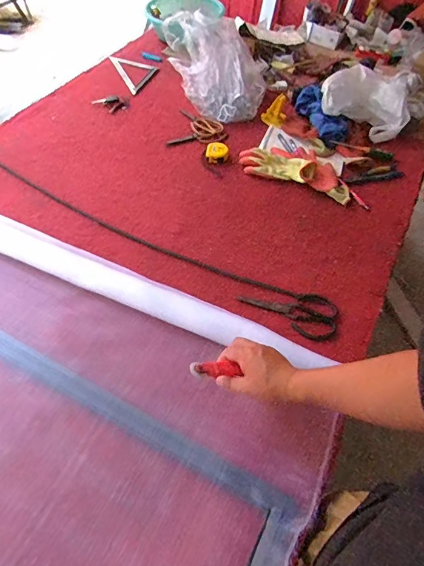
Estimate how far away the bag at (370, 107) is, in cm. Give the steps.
Endpoints: (321, 86), (419, 86)
True span ≈ 32.3 cm
Apparent span = 419 − 321 = 98 px
Focal length ≈ 400 px
Distance from the camera = focal length × true span / apparent span = 400 × 32.3 / 98 = 131.8 cm
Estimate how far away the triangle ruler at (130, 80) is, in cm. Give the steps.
Endpoints: (110, 56), (135, 95)
True span ≈ 17.9 cm
Apparent span = √((135 − 110)² + (95 − 56)²) = 46 px
Distance from the camera = focal length × true span / apparent span = 400 × 17.9 / 46 = 155.7 cm
